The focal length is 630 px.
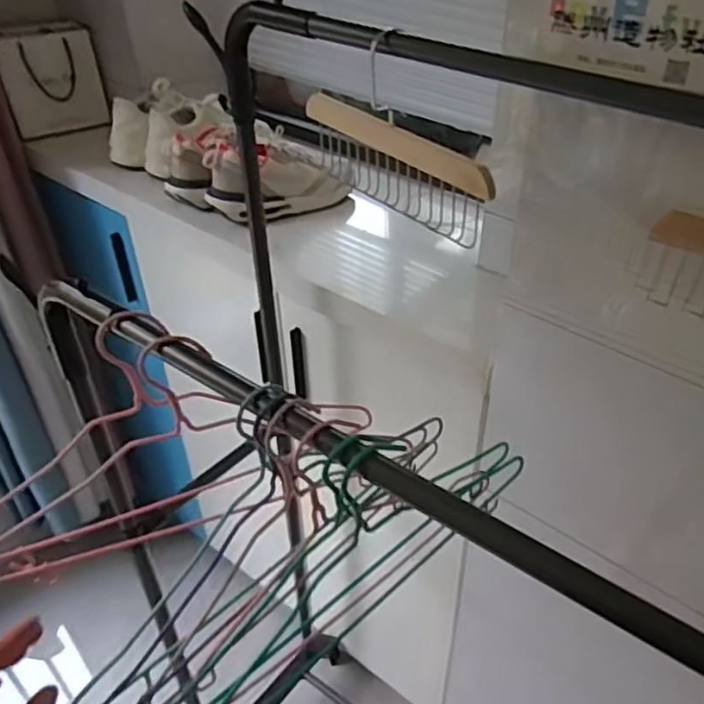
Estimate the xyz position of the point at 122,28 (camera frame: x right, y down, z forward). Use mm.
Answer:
(-424, -619, 1325)

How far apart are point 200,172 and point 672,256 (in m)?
0.788

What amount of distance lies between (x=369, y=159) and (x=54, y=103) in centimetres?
68.9

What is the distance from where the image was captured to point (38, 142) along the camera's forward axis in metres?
1.350

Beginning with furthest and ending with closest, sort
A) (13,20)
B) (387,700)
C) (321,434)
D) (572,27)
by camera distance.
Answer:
1. (387,700)
2. (13,20)
3. (572,27)
4. (321,434)

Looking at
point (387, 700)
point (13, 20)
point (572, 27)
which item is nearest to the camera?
point (572, 27)

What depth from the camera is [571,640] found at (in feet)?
4.319

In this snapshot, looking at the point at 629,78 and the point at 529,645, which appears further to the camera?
the point at 529,645

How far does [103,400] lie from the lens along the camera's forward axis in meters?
0.740

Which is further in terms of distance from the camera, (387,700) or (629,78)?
(387,700)

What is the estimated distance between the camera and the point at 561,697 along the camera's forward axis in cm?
130.4

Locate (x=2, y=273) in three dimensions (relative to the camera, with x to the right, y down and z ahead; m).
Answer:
(-0.667, -0.149, 1.373)

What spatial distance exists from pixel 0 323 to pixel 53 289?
3.025 feet

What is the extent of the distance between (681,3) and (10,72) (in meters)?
1.232

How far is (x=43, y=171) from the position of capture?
1.346m

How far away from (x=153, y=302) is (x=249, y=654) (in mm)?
740

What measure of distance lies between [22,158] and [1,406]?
55.6cm

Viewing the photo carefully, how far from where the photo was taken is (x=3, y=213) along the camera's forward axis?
1.319 meters

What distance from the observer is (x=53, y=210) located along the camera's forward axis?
1364 mm

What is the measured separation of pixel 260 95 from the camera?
4.929ft

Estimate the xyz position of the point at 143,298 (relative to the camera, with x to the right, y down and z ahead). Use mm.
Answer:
(-394, -102, 1329)

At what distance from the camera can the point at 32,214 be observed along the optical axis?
1.352 meters

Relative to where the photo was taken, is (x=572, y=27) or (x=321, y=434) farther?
(x=572, y=27)
